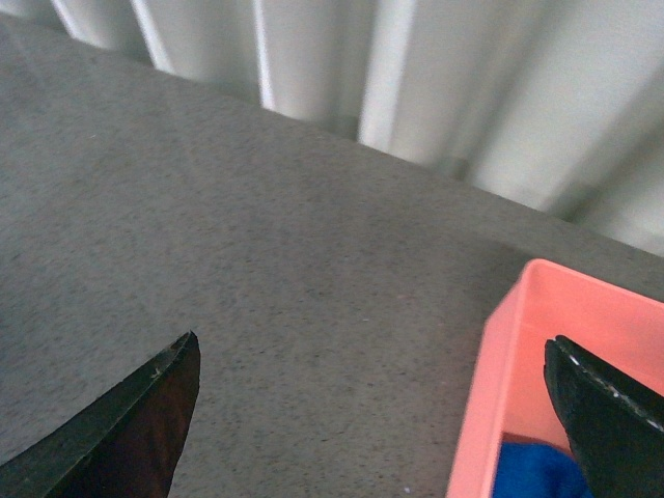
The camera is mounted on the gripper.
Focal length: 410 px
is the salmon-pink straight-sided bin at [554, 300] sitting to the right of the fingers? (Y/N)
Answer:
Y
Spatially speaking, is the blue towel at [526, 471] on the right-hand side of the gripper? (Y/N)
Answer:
Y
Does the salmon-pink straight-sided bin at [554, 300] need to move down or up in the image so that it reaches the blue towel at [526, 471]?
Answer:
Down
